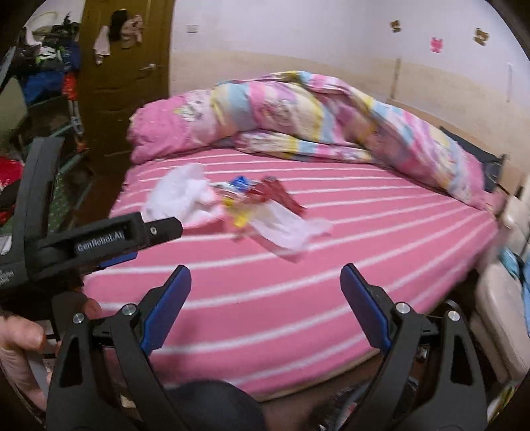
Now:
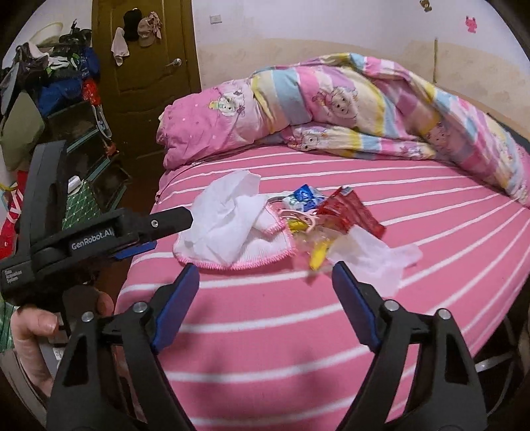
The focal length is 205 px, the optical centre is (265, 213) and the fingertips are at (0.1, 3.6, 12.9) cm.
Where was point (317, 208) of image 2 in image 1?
[247, 191]
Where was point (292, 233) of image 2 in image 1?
[226, 208]
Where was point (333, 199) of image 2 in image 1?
[260, 184]
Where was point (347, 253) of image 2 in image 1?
[265, 220]
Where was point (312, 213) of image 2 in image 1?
[243, 194]
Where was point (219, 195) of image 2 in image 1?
[175, 183]
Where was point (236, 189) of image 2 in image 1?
[188, 179]
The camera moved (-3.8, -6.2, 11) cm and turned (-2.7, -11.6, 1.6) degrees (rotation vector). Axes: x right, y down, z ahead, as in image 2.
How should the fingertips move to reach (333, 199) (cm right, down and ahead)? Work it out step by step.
In image 1: (260, 184)
Lens distortion: too large to triangulate
Depth ≈ 32.3 cm
Right of the camera ≈ 11.1 cm
Down from the camera ≈ -2.2 cm
From the fingertips = (right, down, depth) − fingertips = (11.1, -2.2, 32.3) − (0.1, 3.6, 12.9) = (11.0, -5.8, 19.4) cm
Is that point where the fingertips would close? no
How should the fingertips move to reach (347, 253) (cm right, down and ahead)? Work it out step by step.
In image 1: (265, 220)
Lens distortion: too large to triangulate
Depth ≈ 26.4 cm
Right of the camera ≈ 11.3 cm
Down from the camera ≈ 5.6 cm
From the fingertips = (right, down, depth) − fingertips = (11.3, 5.6, 26.4) − (0.1, 3.6, 12.9) = (11.2, 2.0, 13.5) cm
Is that point where the fingertips would close? no
